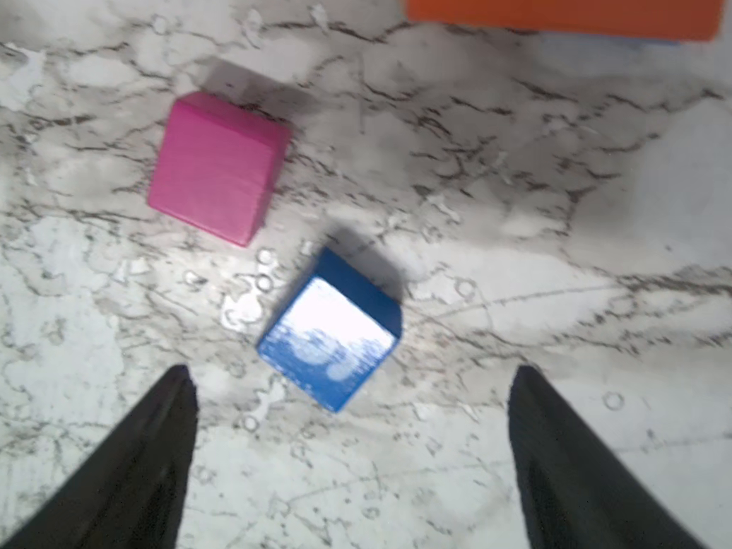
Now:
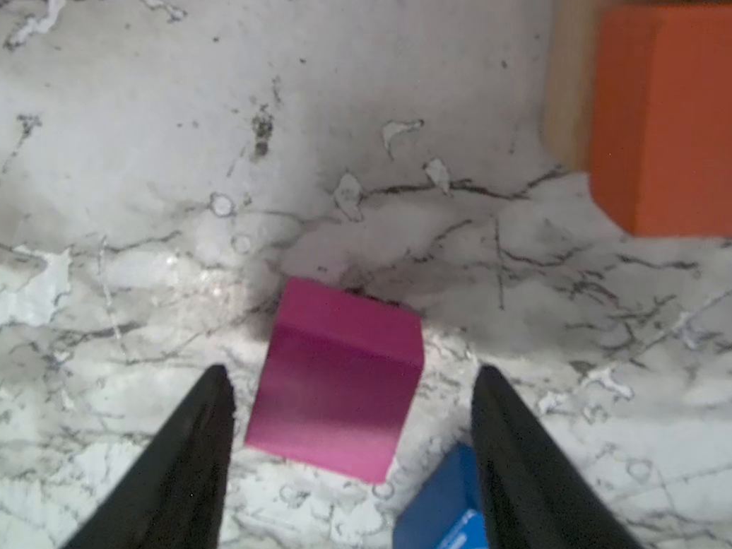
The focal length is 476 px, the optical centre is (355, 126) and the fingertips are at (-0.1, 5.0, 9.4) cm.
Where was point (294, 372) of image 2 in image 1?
[185, 149]
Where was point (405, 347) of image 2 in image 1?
[272, 138]
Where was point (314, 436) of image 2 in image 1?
[200, 198]
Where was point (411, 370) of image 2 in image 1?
[276, 157]
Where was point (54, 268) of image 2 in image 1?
[32, 63]
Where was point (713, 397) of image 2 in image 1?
[525, 230]
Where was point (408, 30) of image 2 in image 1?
out of view
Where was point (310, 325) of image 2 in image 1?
[206, 110]
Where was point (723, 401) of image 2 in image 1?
[532, 234]
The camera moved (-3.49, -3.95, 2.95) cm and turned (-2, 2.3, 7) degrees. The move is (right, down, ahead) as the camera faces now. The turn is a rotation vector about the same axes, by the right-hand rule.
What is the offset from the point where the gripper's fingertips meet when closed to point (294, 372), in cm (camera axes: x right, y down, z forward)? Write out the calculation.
In image 1: (185, 149)
Lens distortion: small
Without the rotation = (185, 149) rotated by (2, -2.3, -7) degrees = (167, 155)
Disparity in y = 155 − 372 = -217 px
Pixels from centre = 155 − 126 = 29 px
Depth = (focal length × move down − pixels from centre × move ahead) / disparity = (476 × (-3.95) − 29 × 2.95) / (-217) = (-1880.2 − 85.55) / (-217) = -1965.75 / (-217) = 9.1 cm
Right of the camera ≈ -1.2 cm
Down from the camera ≈ 4.4 cm
From the fingertips = (right, down, depth) − fingertips = (-1.2, 4.4, 9.1) − (-0.1, 5.0, 9.4) = (-1.1, -0.6, -0.3) cm
Between the fingers? yes
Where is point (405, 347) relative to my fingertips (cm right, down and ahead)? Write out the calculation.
In image 1: (272, 138)
Lens distortion: small
Without the rotation = (272, 138) rotated by (2, -2.3, -7) degrees = (253, 133)
Disparity in y = 133 − 347 = -214 px
Pixels from centre = 133 − 126 = 7 px
Depth = (focal length × move down − pixels from centre × move ahead) / disparity = (476 × (-3.95) − 7 × 2.95) / (-214) = (-1880.2 − 20.65) / (-214) = -1900.85 / (-214) = 8.9 cm
Right of the camera ≈ 0.9 cm
Down from the camera ≈ 3.9 cm
From the fingertips = (right, down, depth) − fingertips = (0.9, 3.9, 8.9) − (-0.1, 5.0, 9.4) = (1.0, -1.1, -0.5) cm
Between the fingers? maybe
